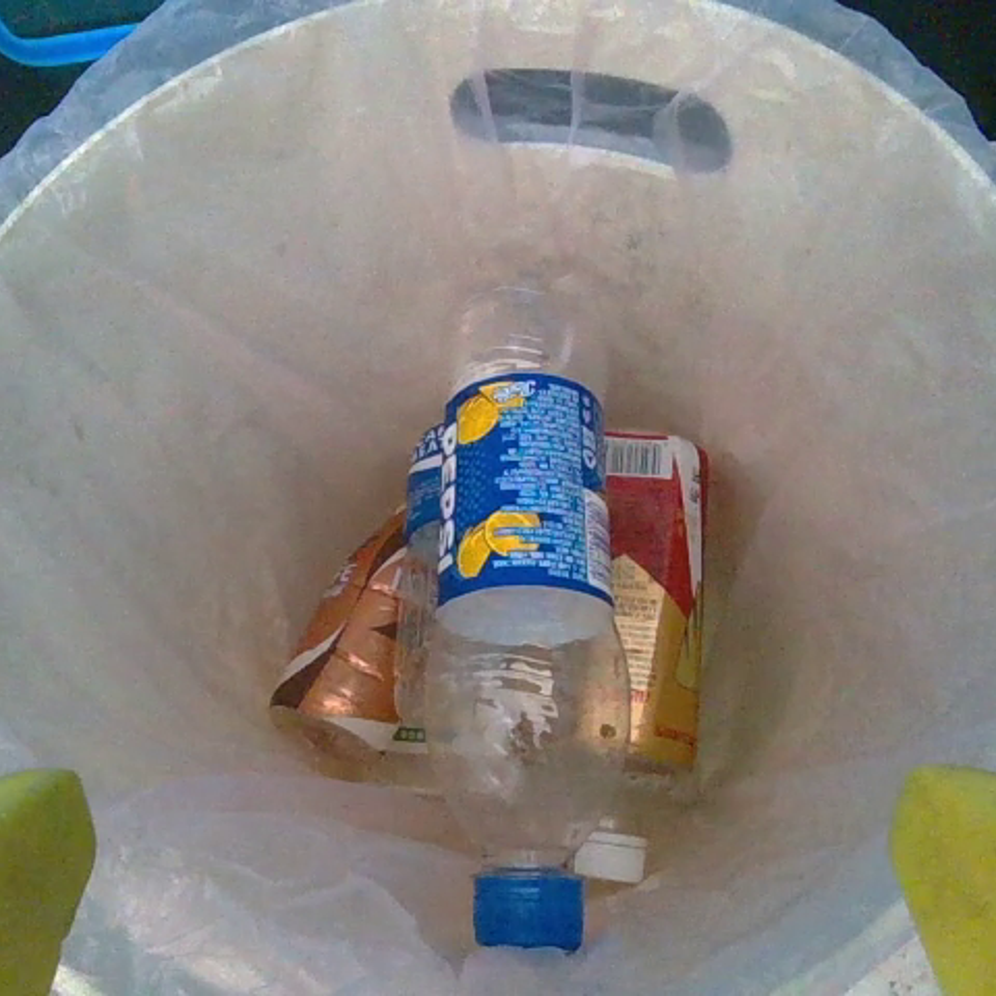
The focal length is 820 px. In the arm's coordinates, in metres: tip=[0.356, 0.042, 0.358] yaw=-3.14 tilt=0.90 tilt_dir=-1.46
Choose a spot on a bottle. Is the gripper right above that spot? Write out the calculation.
Bottle: pixel (526, 665)
Where the gripper would land: (556, 852)
Error right in the picture: about -0.007 m
Error up in the picture: about 0.053 m
Picture right, in the arm's axes = (cos(yaw), sin(yaw)) = (cos(-3.14), sin(-3.14)) = (-1.000, -0.002)
Picture up, in the arm's axes = (-sin(yaw), cos(yaw)) = (0.002, -1.000)
Move = error right * picture right + error up * picture up = -0.007 * (-1.000, -0.002) + 0.053 * (0.002, -1.000) = (0.007, -0.053) m
New position = tip + move = (0.356, 0.042) + (0.007, -0.053) = (0.363, -0.011) m
Length of the move = sqrt(0.007^2 + (-0.053)^2) = 0.053 m
Lined up (within 0.02 m)? 0.053 >= 0.02, so no
